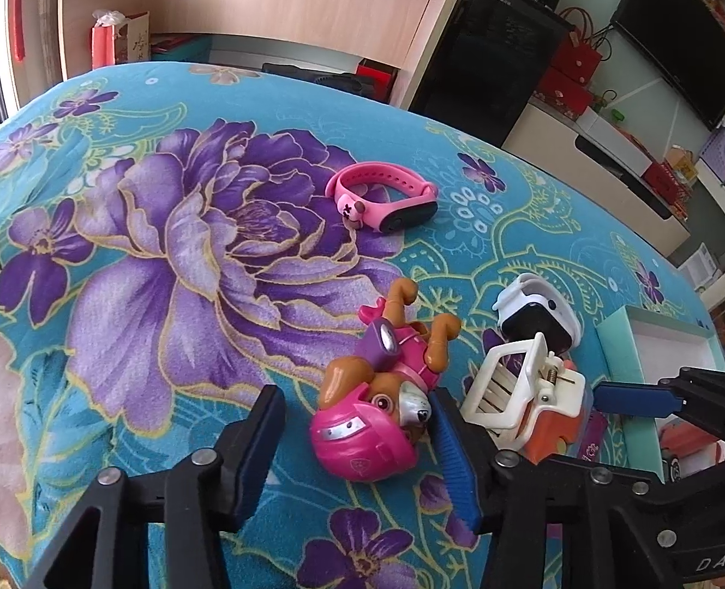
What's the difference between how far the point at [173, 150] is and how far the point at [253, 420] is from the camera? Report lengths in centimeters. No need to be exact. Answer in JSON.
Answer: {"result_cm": 9}
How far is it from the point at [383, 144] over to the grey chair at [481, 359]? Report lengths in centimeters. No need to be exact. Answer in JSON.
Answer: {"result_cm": null}
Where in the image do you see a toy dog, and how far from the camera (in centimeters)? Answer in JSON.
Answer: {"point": [379, 401], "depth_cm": 10}
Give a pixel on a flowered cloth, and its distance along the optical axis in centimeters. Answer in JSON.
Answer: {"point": [129, 259], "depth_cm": 13}
